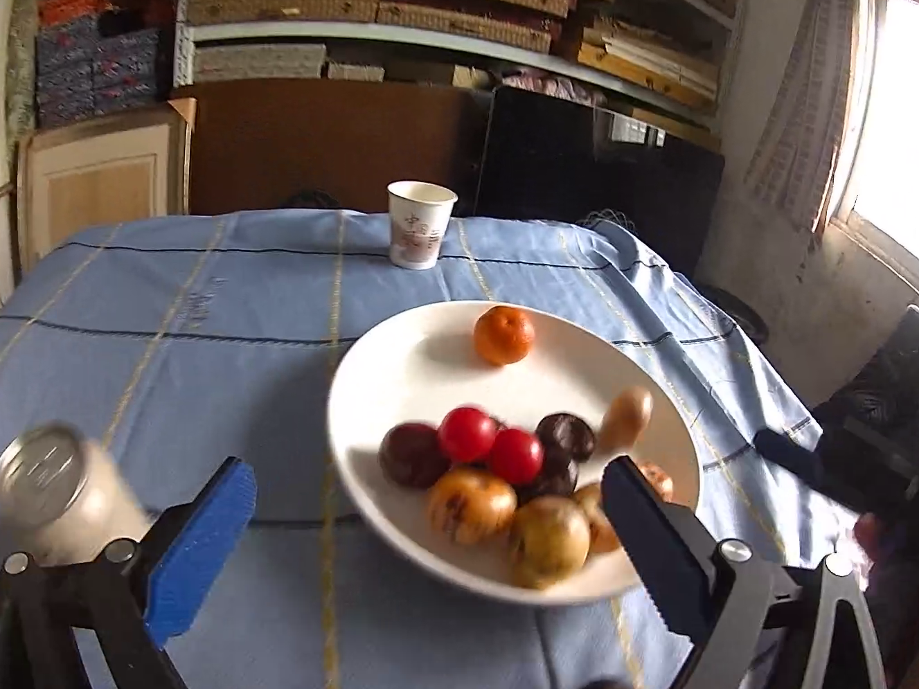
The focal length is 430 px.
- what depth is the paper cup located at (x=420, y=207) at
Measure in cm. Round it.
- 42 cm
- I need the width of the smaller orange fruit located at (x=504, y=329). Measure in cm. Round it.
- 5 cm
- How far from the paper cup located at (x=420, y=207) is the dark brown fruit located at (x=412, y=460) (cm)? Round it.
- 28 cm
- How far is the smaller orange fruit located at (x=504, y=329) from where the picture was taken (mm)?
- 322 mm
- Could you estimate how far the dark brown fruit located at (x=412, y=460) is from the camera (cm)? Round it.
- 22 cm
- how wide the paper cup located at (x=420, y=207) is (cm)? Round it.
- 6 cm
